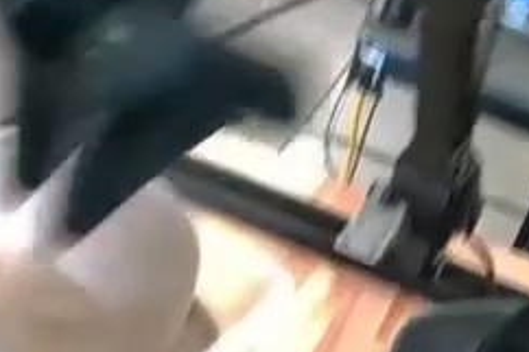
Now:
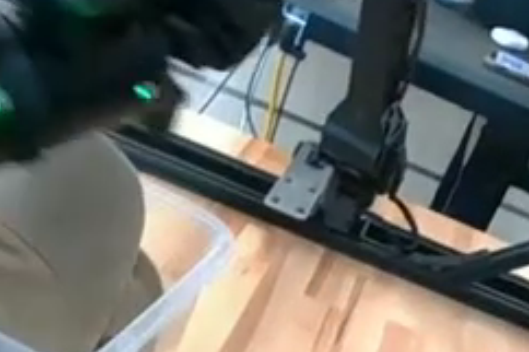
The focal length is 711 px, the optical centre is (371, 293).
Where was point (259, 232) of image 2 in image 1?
[328, 275]
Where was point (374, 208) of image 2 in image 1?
[450, 248]
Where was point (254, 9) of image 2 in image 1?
moved
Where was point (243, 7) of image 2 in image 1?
moved
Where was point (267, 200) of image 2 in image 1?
[338, 242]
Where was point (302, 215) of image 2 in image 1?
[373, 257]
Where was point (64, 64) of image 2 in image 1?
moved
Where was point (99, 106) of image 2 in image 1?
moved
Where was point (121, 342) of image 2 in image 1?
out of view
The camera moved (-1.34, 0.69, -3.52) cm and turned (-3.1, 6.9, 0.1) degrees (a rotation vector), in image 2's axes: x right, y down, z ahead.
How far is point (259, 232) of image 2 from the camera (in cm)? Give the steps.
In image 1: (328, 275)
Lens distortion: small
Without the rotation = (328, 275) rotated by (3.1, -6.9, -0.1) degrees = (241, 236)
Disparity in x = 241 - 259 = -18 px
Pixels from centre = 241 - 371 = -130 px
Depth = (focal length · move right - pixels from centre · move ahead) / disparity = (711 · (-1.34) - (-130) · (-3.52)) / (-18) = (-952.74 - 457.6) / (-18) = -1410.34 / (-18) = 78.4 cm
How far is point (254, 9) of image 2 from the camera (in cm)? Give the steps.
In image 1: it moved, so can't triangulate
Estimated depth ≈ 31.9 cm
